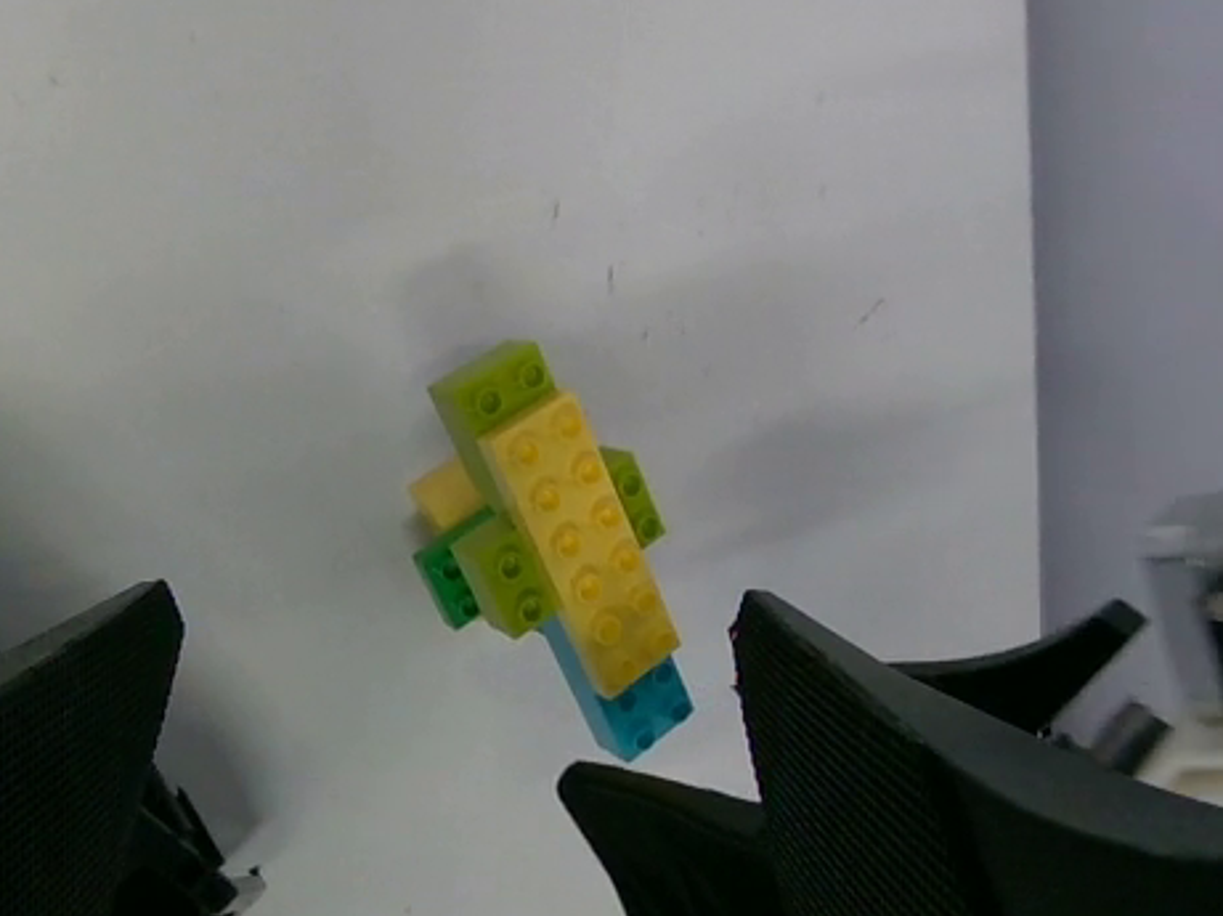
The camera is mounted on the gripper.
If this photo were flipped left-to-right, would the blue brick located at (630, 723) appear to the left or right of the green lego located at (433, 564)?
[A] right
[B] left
B
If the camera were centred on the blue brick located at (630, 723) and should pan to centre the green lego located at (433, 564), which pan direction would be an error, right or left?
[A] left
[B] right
B
